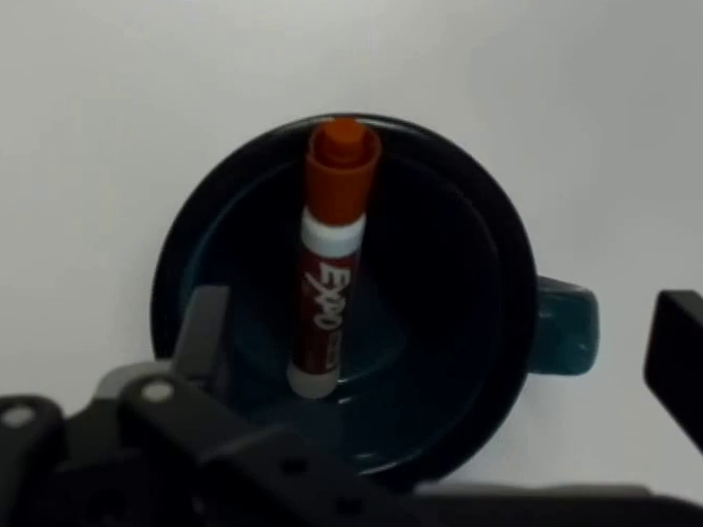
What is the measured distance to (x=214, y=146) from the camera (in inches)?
11.21

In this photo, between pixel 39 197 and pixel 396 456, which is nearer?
pixel 396 456

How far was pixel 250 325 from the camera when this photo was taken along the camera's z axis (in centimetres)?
27.9

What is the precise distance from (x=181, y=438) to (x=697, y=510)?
6.5cm

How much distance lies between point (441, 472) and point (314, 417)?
65 millimetres

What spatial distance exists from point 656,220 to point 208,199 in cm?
18.9

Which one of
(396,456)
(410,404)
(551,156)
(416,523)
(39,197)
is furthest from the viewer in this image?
(551,156)

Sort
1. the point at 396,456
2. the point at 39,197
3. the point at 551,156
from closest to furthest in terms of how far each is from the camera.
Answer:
the point at 396,456
the point at 39,197
the point at 551,156

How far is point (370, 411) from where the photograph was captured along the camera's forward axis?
26.1 centimetres

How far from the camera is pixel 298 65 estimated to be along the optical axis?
28.5 centimetres

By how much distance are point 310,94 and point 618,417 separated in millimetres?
172

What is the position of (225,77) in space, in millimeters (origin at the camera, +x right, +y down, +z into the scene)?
(-47, -69, 283)

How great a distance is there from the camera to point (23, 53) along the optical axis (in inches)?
10.75

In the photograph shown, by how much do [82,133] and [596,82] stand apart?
0.635ft

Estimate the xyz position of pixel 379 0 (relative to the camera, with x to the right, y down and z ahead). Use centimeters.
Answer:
(1.0, -9.8, 28.7)

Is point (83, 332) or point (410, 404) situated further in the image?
point (83, 332)

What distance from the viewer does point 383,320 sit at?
0.287m

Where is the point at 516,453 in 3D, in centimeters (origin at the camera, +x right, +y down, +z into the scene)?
(6.3, 7.3, 31.0)

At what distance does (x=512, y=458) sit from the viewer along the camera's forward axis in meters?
0.310

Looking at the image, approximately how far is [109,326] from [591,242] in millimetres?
185

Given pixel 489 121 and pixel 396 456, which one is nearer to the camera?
pixel 396 456

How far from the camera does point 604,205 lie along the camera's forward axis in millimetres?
304

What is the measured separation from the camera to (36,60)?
274mm
